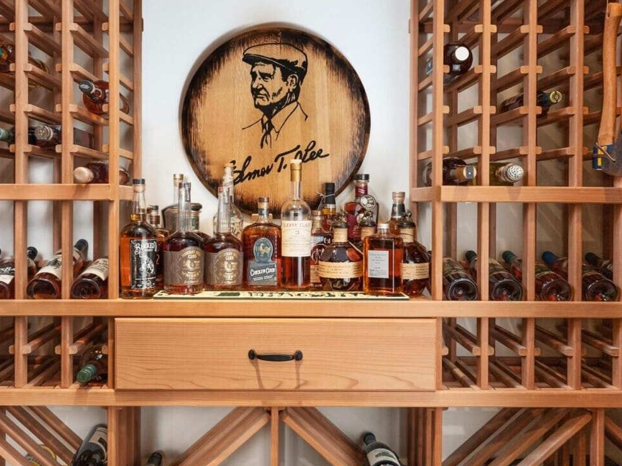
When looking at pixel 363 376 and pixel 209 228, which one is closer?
pixel 363 376

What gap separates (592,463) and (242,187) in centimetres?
125

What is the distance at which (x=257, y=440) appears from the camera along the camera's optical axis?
5.13 ft

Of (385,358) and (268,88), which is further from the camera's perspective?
(268,88)

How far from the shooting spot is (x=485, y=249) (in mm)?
1284

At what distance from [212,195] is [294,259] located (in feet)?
1.36

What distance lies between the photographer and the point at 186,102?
1.52 metres

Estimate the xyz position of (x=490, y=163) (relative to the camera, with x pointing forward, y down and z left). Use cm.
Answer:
(145, -20, -52)

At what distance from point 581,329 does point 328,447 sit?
0.83 m

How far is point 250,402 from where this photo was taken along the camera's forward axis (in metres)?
1.21

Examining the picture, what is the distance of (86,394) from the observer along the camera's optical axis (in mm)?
1184

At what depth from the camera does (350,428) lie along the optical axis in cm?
159

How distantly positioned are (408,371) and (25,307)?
3.23ft

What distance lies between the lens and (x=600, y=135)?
1284mm

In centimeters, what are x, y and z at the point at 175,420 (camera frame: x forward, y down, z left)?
(155, 62, 45)

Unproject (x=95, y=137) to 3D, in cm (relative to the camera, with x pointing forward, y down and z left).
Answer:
(148, -31, 71)

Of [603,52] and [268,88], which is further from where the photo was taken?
[268,88]

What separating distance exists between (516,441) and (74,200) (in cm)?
136

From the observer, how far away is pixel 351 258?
132 centimetres

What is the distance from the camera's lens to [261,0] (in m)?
1.55

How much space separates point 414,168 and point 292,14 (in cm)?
65
